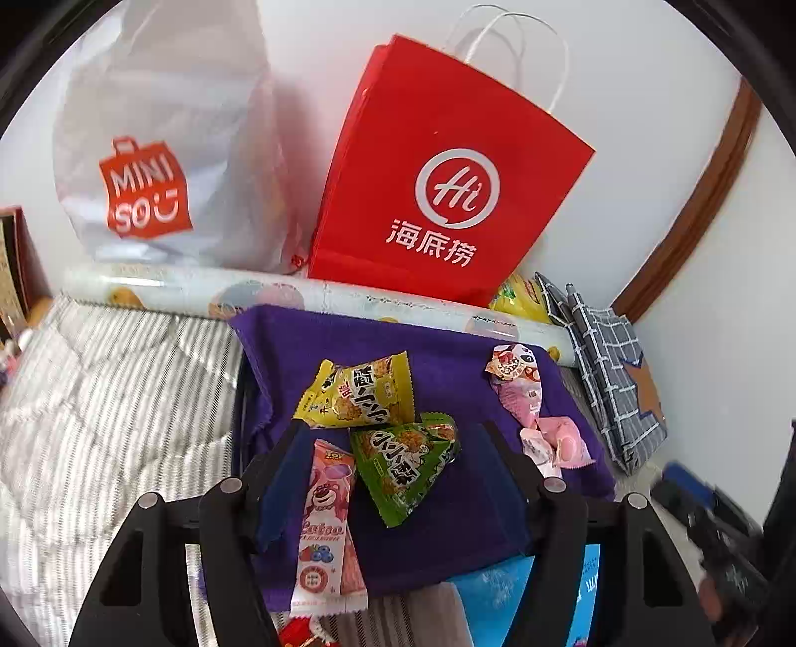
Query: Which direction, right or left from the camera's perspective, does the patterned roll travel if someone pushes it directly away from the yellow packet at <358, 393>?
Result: left
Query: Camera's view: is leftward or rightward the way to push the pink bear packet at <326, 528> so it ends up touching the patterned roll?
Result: leftward
